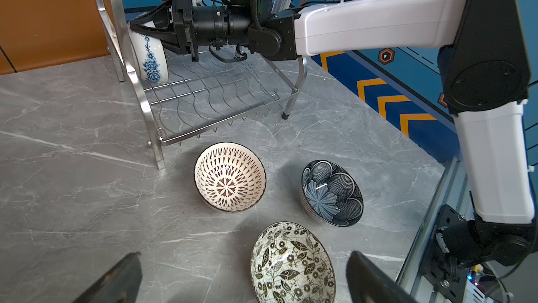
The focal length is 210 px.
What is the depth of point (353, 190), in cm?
37.9
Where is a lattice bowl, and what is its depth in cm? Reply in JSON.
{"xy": [230, 169], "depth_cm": 38.0}
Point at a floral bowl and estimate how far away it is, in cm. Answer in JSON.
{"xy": [290, 265], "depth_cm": 31.8}
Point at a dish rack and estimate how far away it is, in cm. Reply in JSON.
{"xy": [213, 93], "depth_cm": 51.1}
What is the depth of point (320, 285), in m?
0.29
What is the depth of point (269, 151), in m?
0.45
